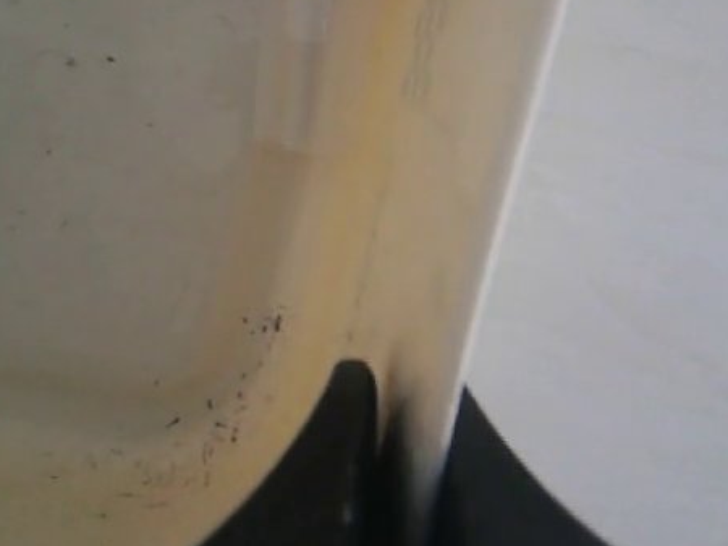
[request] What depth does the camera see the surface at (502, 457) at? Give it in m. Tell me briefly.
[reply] Close to 0.092 m.
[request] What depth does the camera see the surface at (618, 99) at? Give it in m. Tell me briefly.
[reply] Close to 0.220 m.
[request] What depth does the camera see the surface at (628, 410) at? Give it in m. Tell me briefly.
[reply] Close to 0.239 m.
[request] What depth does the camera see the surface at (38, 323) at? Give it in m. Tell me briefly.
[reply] Close to 0.210 m.
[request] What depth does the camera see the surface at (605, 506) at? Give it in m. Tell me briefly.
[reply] Close to 0.246 m.
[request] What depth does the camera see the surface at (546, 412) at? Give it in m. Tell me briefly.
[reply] Close to 0.237 m.
